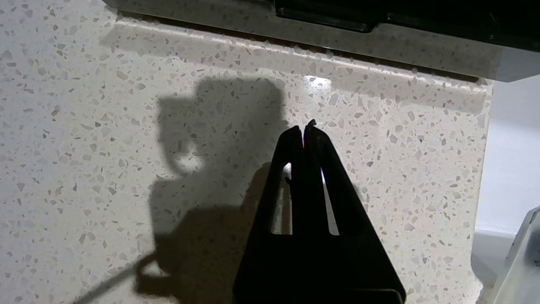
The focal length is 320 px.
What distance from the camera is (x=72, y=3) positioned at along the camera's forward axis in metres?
0.178

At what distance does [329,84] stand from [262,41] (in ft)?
0.146

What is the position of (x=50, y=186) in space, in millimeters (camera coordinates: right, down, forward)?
(-121, 19, 178)

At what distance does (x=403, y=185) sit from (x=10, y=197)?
0.218 metres

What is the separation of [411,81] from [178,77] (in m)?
0.131

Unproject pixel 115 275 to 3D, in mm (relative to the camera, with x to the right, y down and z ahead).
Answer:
(-85, 68, 178)

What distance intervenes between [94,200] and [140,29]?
98 mm

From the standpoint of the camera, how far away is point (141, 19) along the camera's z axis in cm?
17.9

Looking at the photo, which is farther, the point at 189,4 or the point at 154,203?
the point at 154,203

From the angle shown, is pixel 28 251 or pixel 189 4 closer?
pixel 189 4

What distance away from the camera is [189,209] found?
178 millimetres

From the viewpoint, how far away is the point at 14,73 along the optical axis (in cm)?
17.8

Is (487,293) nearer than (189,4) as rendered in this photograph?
No

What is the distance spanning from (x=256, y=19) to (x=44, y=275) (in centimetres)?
17.8

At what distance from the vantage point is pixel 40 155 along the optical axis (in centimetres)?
17.8

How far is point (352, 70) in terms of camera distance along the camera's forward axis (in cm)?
17.9

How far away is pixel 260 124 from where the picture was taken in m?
0.178

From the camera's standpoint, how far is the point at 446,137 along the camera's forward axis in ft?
0.585

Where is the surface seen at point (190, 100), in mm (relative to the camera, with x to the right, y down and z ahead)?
(-44, -29, 178)

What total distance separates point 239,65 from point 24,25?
0.395ft

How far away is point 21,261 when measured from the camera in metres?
0.178
